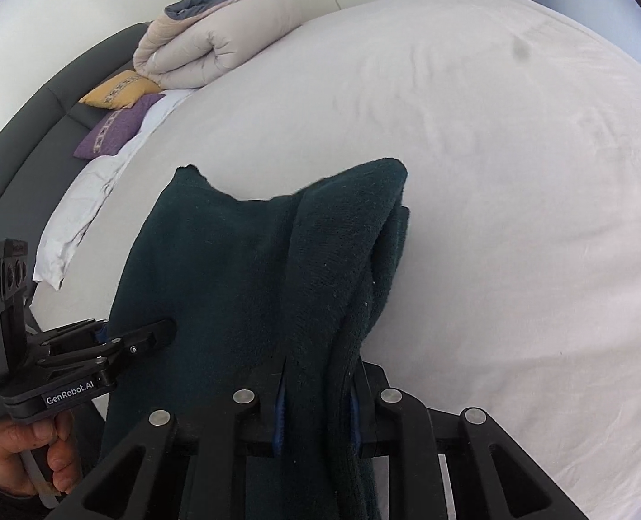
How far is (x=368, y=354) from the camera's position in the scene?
18.2 centimetres

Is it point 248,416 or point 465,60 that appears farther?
point 465,60

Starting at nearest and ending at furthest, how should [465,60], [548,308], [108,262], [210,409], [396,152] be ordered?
[210,409], [548,308], [396,152], [465,60], [108,262]

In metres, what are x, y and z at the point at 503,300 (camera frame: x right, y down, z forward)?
(0.126, 0.026, 0.162)

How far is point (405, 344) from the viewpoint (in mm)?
176

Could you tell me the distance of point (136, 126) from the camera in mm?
965

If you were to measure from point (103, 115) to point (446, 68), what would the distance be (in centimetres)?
165.5

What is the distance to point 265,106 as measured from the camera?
505 mm

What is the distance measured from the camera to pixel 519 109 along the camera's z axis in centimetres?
24.3

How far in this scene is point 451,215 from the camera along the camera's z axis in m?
0.212

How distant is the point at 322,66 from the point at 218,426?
0.676 metres

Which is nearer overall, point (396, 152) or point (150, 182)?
point (396, 152)

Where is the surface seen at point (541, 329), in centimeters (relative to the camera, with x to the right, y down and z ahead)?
(14.7, 4.4, 13.9)

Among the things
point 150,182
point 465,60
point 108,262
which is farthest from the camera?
point 150,182

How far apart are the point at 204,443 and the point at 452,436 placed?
6.5 centimetres

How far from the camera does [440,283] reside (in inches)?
7.39

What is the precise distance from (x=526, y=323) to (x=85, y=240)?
1.090 metres

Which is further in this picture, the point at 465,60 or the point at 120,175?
the point at 120,175

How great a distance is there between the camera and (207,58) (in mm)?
914

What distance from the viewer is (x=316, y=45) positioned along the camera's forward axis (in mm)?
675

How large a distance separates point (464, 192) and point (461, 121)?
0.117m

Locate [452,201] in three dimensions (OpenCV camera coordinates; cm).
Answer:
(11.3, -5.1, 21.9)

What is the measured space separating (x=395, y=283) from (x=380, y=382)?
12.7 cm
